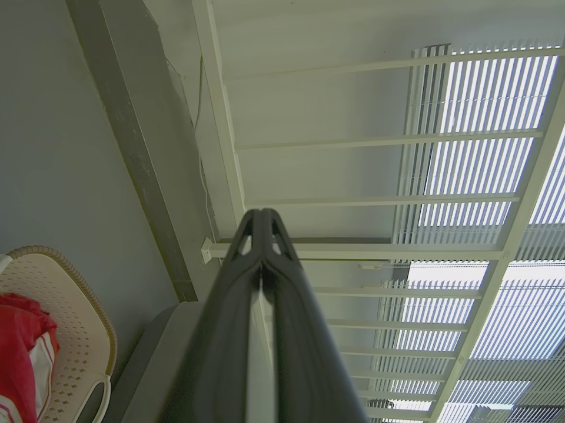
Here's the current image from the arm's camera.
- Tell me the distance from the camera to point column 558, row 331. Report lengths in inches.
- 50.8 in.
- Does this frame include the basket? Write 1 for yes and 0 for no.
- 1
